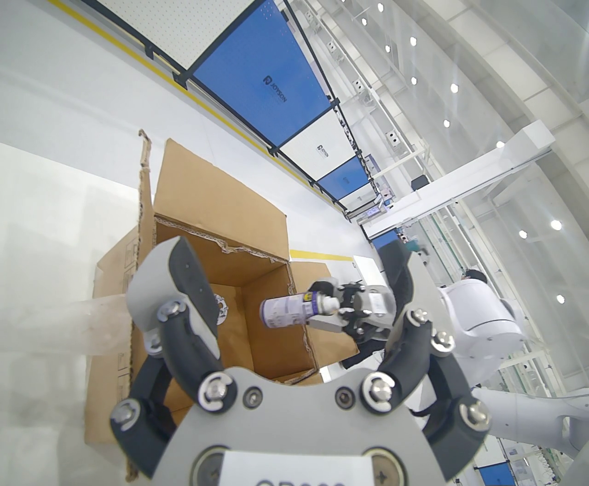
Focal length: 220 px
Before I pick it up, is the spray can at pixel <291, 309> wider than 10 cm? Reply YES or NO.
NO
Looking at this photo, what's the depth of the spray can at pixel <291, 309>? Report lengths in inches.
11.9 in
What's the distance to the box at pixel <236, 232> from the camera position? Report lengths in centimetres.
38.3 cm
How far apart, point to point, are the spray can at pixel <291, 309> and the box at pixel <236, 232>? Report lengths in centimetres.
16.9 cm
